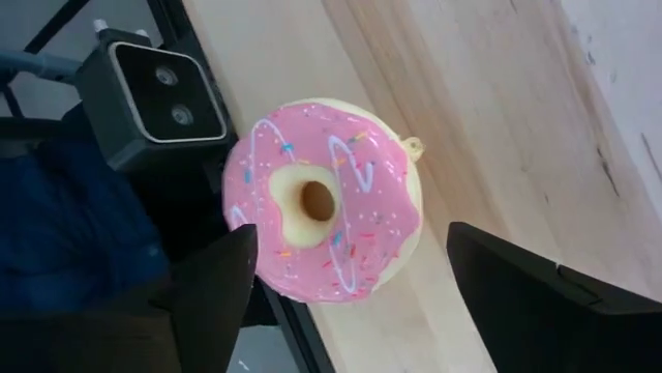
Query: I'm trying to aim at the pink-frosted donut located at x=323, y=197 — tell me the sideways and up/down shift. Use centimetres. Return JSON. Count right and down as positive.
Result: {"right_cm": -1.3, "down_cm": -0.3}
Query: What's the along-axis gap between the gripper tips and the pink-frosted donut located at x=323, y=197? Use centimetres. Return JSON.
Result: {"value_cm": 2.9}
